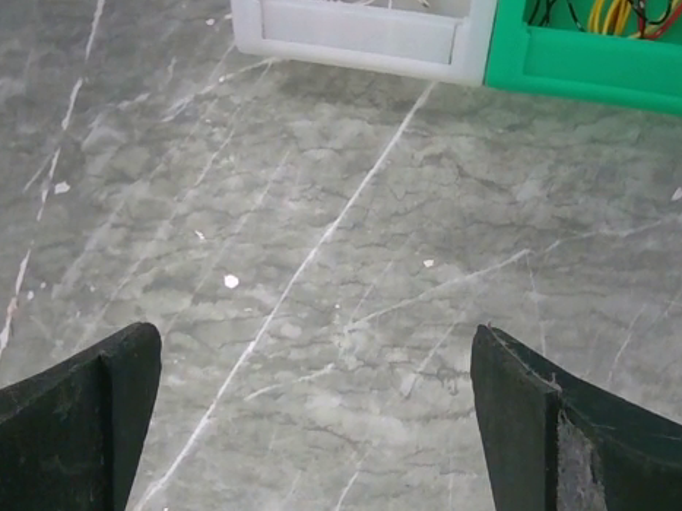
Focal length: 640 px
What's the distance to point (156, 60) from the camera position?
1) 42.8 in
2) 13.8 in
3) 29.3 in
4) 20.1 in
2) 13.8 in

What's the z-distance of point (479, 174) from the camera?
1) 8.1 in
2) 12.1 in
2) 12.1 in

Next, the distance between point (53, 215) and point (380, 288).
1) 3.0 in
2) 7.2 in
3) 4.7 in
2) 7.2 in

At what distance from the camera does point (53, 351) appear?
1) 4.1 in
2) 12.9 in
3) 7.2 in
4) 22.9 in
2) 12.9 in

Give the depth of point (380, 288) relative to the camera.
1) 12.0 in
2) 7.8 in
1) 12.0 in

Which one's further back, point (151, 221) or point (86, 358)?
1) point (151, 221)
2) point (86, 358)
1) point (151, 221)

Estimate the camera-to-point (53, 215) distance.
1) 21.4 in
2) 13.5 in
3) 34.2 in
2) 13.5 in

